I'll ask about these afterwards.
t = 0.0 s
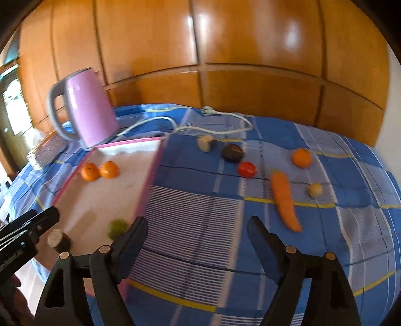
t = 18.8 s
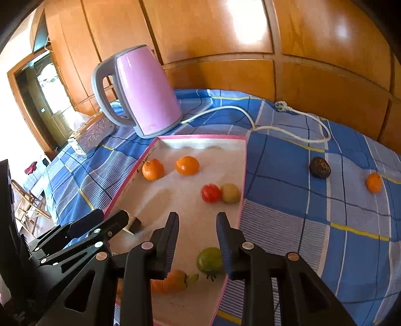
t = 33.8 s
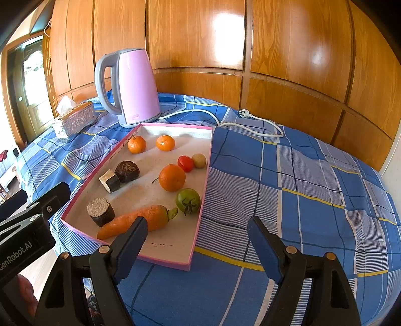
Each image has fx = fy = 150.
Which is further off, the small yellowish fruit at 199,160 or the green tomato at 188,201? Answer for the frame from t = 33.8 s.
the small yellowish fruit
